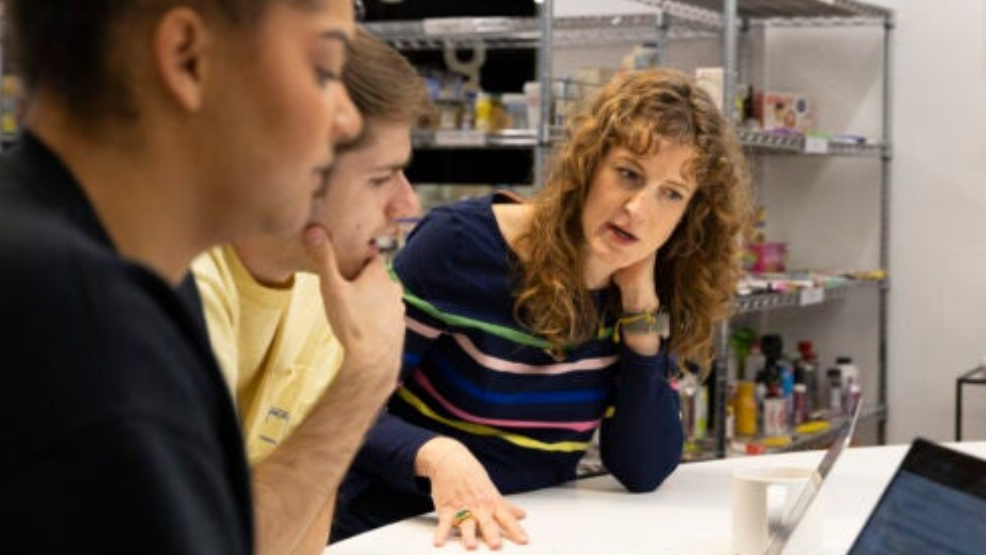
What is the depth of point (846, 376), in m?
5.039
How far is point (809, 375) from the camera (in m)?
5.168
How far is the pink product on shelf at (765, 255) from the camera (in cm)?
519.9
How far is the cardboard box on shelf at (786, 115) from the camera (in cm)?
499.2
